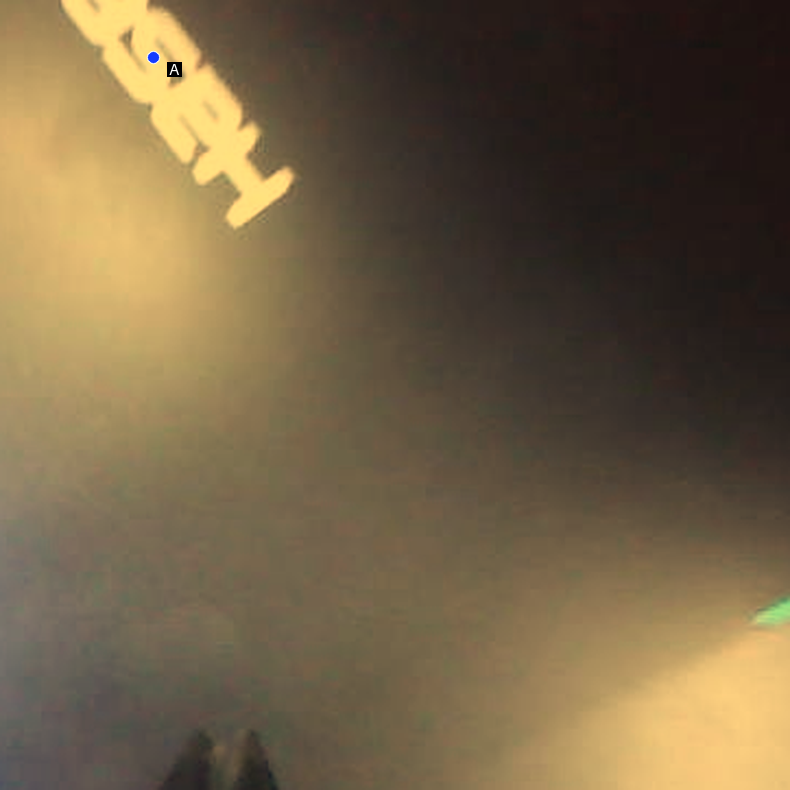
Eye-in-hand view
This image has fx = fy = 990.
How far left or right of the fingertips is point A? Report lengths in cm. left by 2.7 centimetres
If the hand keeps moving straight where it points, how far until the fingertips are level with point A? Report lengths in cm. ~14.3 centimetres
